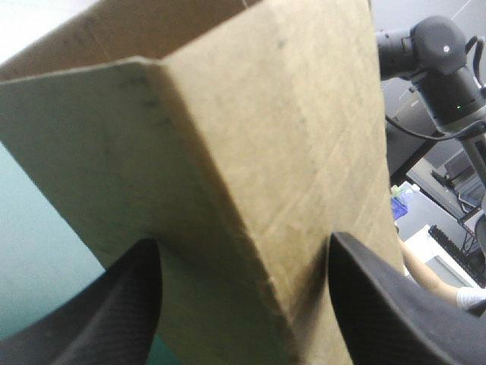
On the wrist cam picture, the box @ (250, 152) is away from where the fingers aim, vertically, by 43 millimetres up.
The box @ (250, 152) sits 88 millimetres from the camera.
